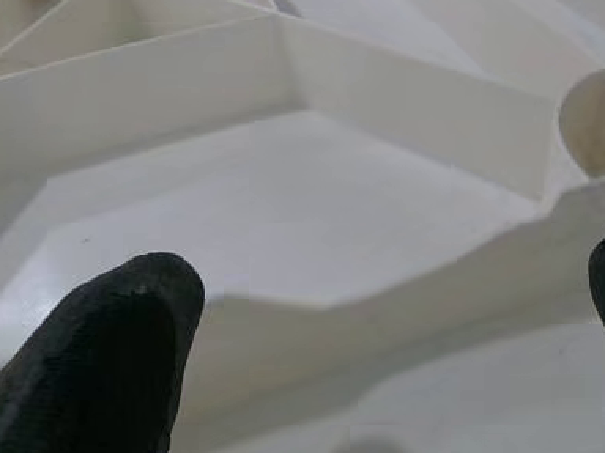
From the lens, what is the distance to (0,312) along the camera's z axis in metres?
0.182

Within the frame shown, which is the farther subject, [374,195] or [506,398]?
[374,195]

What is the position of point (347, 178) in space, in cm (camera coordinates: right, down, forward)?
(1.4, -1.5, 20.2)

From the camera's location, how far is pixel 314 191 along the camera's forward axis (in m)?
0.201

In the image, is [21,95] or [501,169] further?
[21,95]

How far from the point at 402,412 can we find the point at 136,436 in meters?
0.068

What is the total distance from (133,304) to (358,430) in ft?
0.218

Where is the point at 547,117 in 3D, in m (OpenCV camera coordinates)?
(0.064, -0.029, 0.161)

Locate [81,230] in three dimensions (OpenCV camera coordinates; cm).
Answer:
(-6.7, 0.1, 20.2)

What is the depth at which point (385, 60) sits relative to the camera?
0.192 metres

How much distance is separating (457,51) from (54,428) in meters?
0.209

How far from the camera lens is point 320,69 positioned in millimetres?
216

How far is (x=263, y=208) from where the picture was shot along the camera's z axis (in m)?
0.198

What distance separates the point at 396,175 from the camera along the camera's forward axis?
0.650ft

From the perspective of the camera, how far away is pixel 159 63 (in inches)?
8.71

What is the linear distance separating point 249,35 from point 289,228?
2.86 inches

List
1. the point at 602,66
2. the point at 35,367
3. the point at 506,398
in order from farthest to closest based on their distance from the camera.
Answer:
the point at 602,66, the point at 506,398, the point at 35,367

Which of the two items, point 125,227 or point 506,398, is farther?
point 125,227

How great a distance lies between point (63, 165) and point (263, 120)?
70 millimetres

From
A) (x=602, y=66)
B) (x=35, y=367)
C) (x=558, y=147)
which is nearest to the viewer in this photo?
(x=35, y=367)

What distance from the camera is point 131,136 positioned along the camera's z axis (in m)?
0.231

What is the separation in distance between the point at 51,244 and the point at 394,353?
11.3cm

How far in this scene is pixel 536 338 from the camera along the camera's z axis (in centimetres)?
13.6
